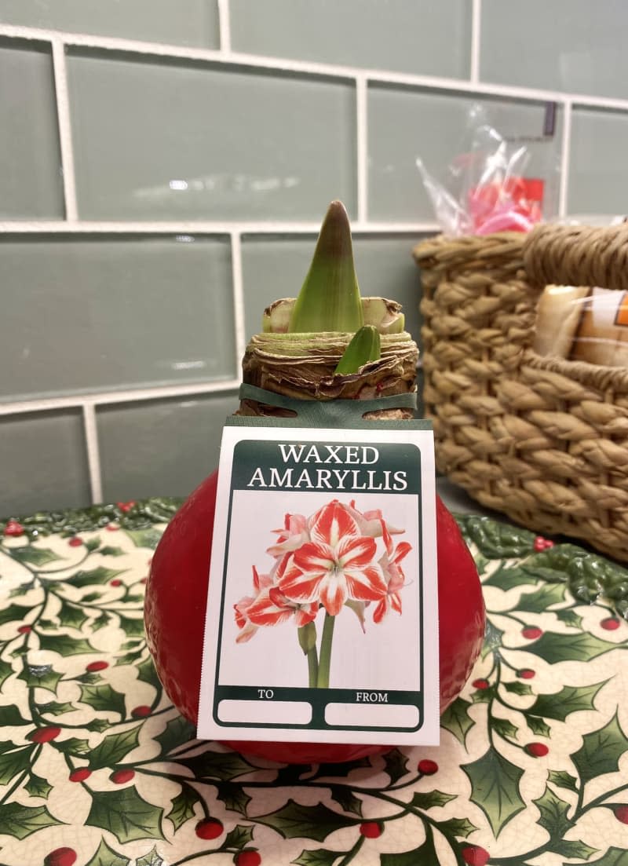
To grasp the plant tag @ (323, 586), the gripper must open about 6.1 cm.
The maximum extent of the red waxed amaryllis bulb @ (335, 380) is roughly 15.6 cm.
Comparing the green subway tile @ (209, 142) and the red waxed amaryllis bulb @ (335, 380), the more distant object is the green subway tile.
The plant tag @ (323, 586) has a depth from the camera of 27.2 cm.
